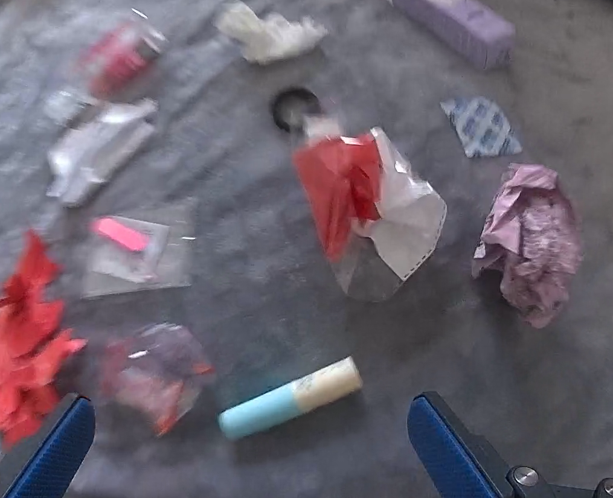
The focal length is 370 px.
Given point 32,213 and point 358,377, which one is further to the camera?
point 32,213

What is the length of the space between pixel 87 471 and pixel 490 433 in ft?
0.769

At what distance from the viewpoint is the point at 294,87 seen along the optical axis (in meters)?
0.251

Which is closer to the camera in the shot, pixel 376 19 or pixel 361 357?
pixel 361 357

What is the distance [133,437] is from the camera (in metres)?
0.175

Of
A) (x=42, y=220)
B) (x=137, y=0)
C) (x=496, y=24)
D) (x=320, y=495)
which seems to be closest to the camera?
(x=320, y=495)

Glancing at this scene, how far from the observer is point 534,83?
0.231 metres

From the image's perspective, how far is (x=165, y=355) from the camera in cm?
17.4

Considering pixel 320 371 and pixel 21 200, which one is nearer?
pixel 320 371

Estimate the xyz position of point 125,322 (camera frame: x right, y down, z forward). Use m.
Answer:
(-0.108, 0.043, 0.202)

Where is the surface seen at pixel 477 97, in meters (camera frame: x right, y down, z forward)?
(0.125, -0.110, 0.232)

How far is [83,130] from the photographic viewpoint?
0.266 m

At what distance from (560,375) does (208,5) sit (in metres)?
0.419

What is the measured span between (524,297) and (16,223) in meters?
0.367

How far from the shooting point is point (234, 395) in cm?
18.0

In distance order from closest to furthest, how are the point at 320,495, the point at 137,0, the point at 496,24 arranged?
the point at 320,495 < the point at 496,24 < the point at 137,0

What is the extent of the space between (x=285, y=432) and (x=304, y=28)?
279 millimetres

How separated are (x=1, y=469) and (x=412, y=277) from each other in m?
0.191

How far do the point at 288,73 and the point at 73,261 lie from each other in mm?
208

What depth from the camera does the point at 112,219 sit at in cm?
22.5

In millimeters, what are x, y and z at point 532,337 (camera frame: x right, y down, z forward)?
(125, 43, 172)

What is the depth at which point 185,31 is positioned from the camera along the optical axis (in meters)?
0.299

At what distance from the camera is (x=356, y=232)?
19.2 cm
